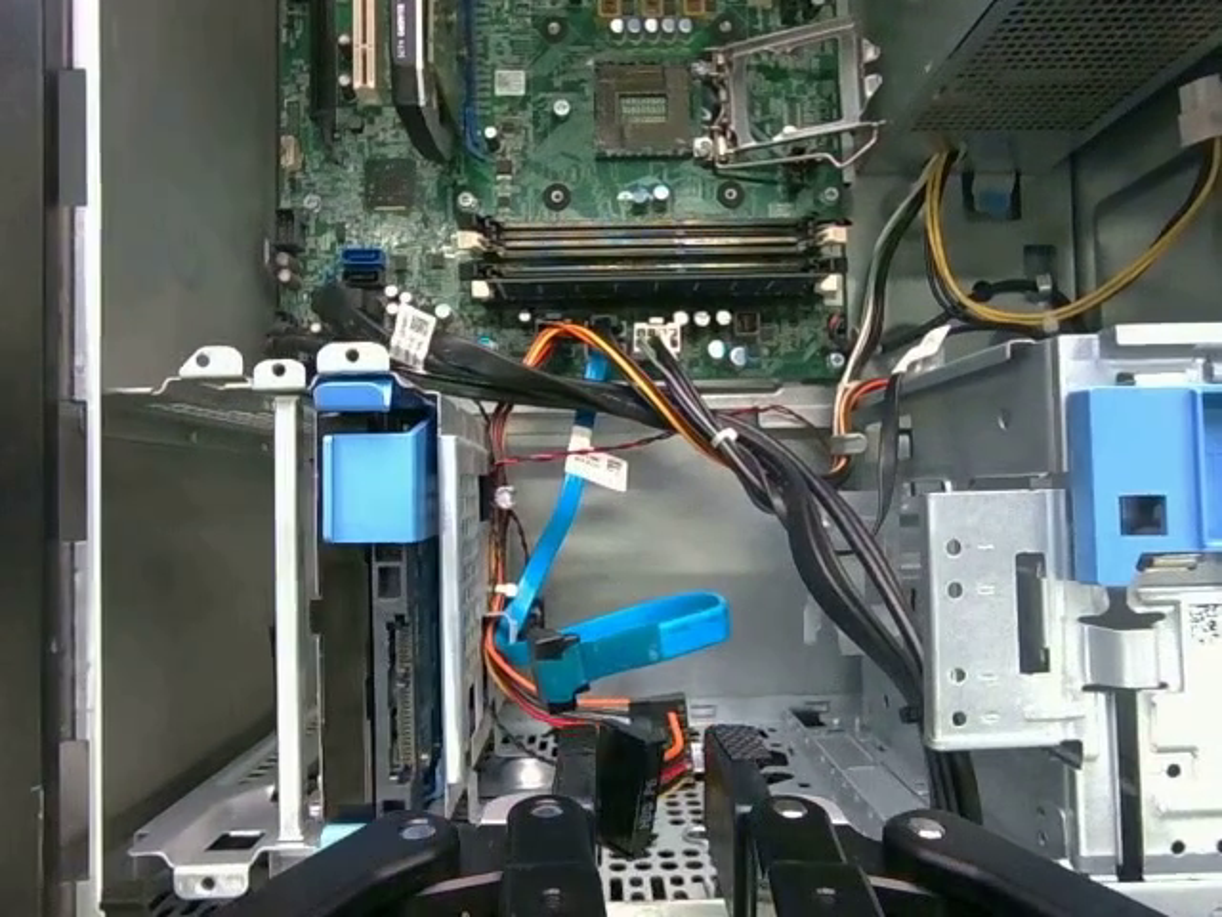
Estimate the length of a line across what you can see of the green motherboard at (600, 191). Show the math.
Actual span ≈ 24.1 cm
Edges: (281, 191), (842, 191)
Span in the image = 842 - 281 = 561 px
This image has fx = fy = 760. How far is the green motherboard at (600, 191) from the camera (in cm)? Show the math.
Distance = focal length × actual span / span in the image = 760 × 24.1 / 561 = 32.6 cm
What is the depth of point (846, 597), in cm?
21.6
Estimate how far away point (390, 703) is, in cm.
18.5
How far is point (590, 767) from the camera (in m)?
0.14
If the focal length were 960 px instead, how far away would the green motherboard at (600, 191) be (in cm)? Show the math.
Distance = focal length × actual span / span in the image = 960 × 24.1 / 561 = 41.2 cm
